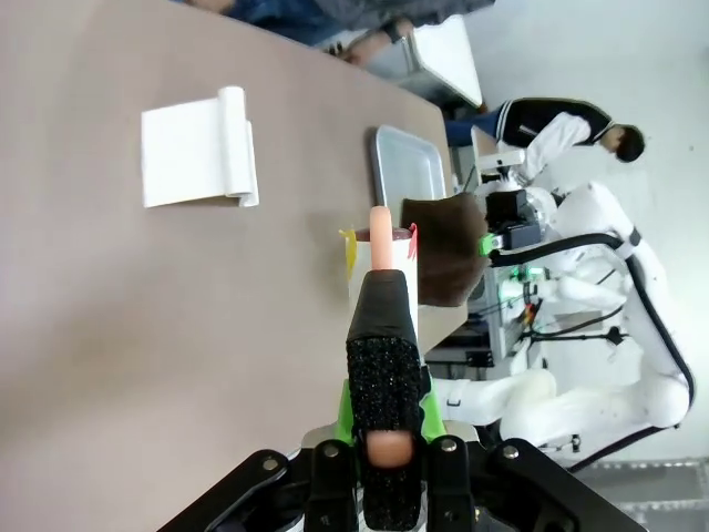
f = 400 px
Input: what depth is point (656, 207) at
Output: 2.61 m
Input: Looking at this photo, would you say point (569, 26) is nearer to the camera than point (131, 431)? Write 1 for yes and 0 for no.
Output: 0
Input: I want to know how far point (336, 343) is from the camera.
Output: 0.61 m
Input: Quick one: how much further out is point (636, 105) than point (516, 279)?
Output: 0.53 m
